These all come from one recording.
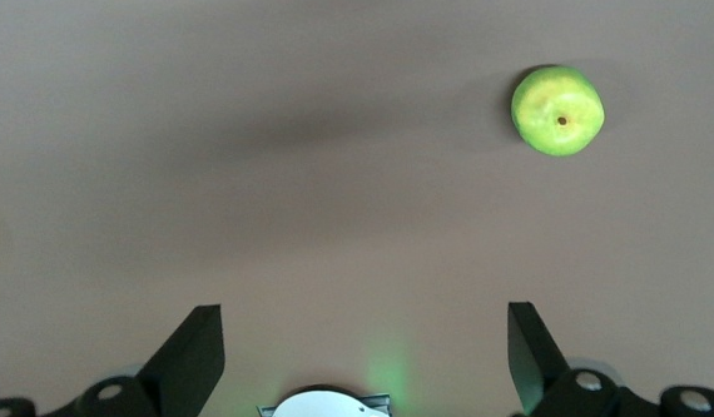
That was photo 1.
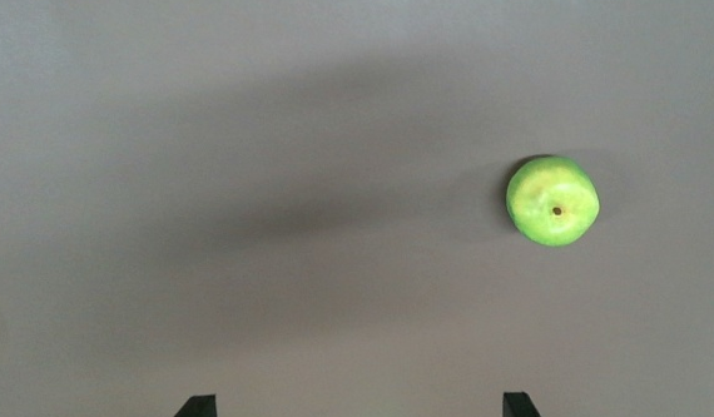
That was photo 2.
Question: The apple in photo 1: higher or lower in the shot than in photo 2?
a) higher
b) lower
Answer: a

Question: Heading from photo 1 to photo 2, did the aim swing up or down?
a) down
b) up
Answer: b

